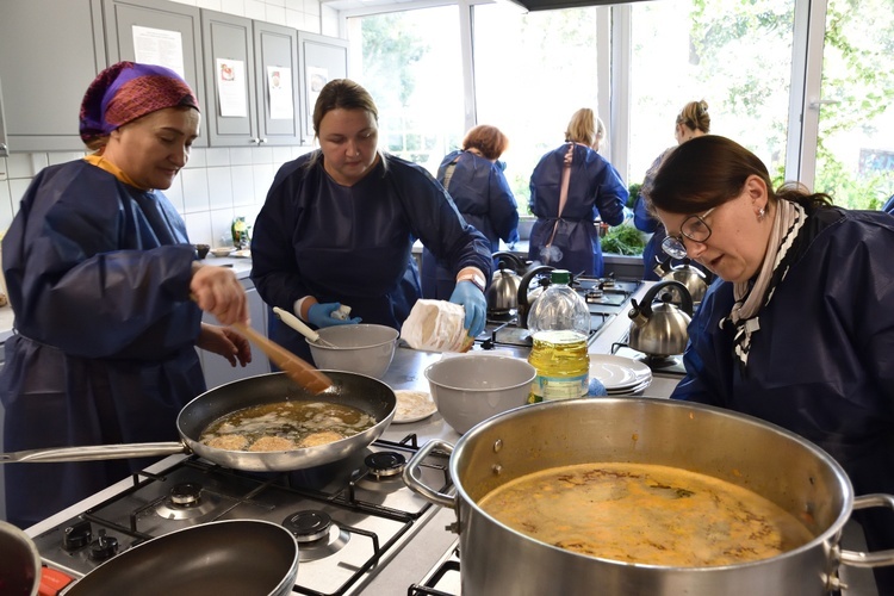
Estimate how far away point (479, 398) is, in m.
1.444
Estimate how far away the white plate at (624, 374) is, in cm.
183.4
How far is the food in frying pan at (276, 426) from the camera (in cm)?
142.7
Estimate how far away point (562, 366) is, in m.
1.412
